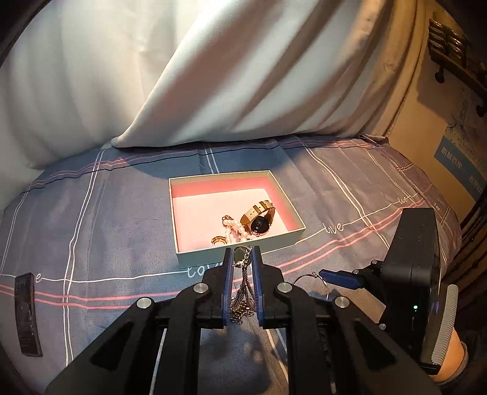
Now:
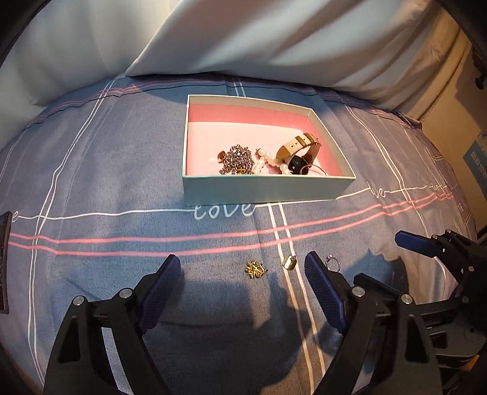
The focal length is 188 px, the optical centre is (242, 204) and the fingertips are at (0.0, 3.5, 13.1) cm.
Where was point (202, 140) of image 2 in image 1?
[185, 216]
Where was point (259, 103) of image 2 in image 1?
[226, 176]
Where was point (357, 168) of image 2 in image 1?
[315, 212]
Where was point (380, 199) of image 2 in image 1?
[337, 233]
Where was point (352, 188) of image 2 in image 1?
[308, 233]
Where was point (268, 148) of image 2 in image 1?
[234, 214]
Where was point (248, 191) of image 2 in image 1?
[222, 254]
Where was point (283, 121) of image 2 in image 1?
[247, 185]
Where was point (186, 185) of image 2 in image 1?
[180, 257]
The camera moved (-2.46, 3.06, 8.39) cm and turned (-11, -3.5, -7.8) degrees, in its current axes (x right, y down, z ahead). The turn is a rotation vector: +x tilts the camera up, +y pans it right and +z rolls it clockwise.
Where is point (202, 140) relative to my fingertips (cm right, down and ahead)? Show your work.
Match in image 1: (185, 216)
Lens distortion: too large to triangulate
Depth ≈ 24.6 cm
Right of the camera ≈ -5.7 cm
Down from the camera ≈ -8.9 cm
Offset = (right, down, depth) − fingertips = (-5.7, -8.9, 24.6) − (0.0, 3.5, 13.1) = (-5.7, -12.4, 11.5) cm
Is that point where the fingertips would close? no
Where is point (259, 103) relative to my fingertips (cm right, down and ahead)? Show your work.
Match in image 1: (226, 176)
Lens distortion: too large to triangulate
Depth ≈ 25.2 cm
Right of the camera ≈ 2.5 cm
Down from the camera ≈ -15.2 cm
Offset = (right, down, depth) − fingertips = (2.5, -15.2, 25.2) − (0.0, 3.5, 13.1) = (2.5, -18.7, 12.1) cm
Is that point where the fingertips would close? no
